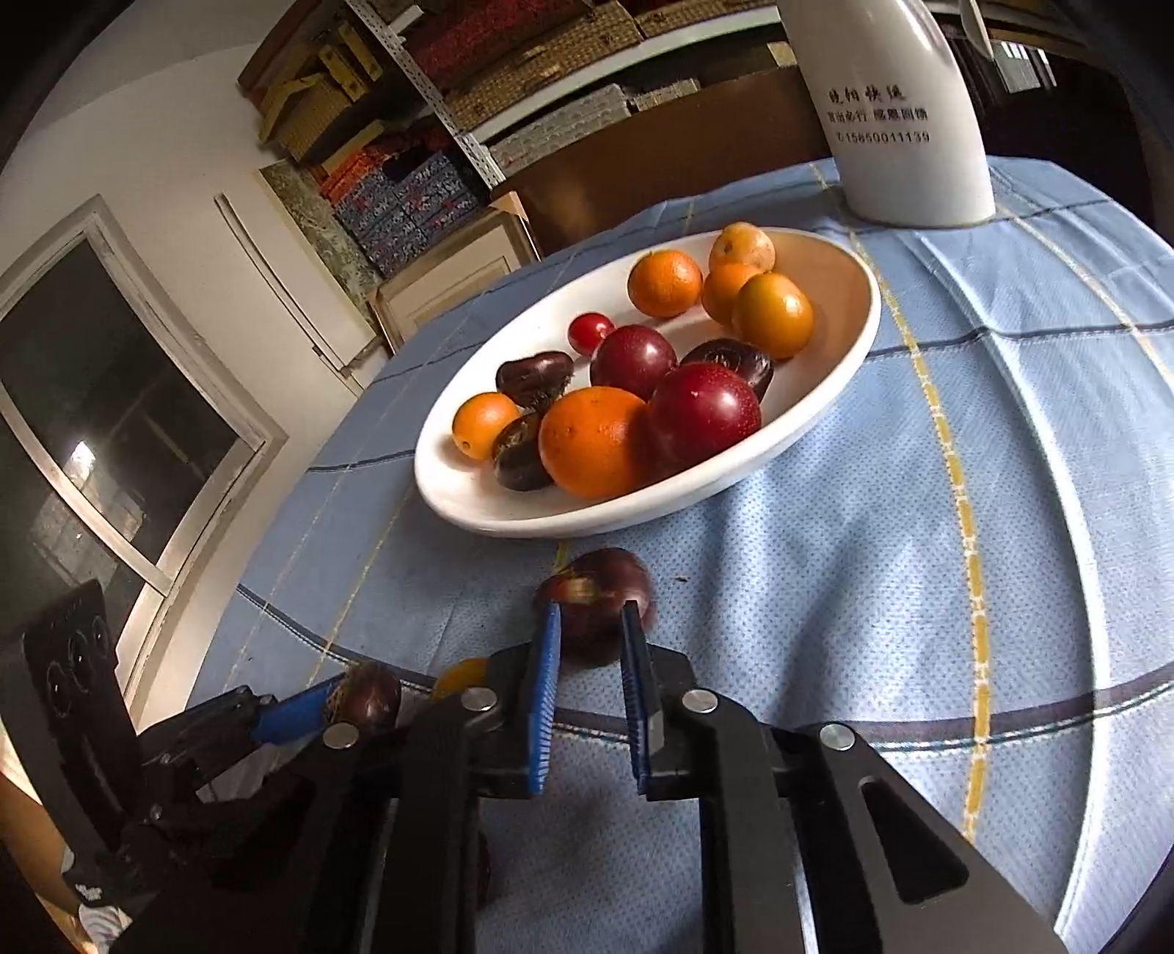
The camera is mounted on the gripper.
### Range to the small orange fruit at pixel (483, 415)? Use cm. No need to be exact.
22

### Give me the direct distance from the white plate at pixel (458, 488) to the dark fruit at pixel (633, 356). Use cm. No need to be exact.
10

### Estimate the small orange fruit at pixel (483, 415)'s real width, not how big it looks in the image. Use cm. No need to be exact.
4

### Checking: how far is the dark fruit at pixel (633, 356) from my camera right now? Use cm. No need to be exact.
18

